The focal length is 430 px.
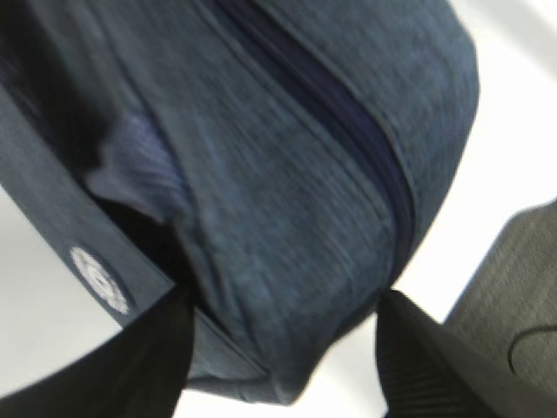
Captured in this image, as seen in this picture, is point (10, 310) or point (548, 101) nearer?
point (10, 310)

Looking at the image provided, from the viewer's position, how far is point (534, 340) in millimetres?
1061

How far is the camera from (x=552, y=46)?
0.38m

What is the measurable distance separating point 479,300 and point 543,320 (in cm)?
18.5

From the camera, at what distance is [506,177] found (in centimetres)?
32.8

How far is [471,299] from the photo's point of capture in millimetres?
1054

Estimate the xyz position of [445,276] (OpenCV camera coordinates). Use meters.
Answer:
(0.114, 0.056, 0.294)

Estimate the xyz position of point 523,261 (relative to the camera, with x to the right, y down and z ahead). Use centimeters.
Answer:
(63.4, 17.2, 111.5)

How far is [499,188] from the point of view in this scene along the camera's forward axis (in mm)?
323

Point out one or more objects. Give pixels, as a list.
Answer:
- bag (287, 174)

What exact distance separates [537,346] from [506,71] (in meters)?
0.96

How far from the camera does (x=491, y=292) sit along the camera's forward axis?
1.07 m

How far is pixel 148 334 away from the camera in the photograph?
9.0cm

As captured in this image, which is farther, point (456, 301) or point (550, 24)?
point (550, 24)

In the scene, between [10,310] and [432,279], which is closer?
[10,310]

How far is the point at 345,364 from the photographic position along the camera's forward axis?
8.6 centimetres

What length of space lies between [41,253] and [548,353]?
1194 millimetres

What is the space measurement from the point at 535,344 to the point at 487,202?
95.2 centimetres
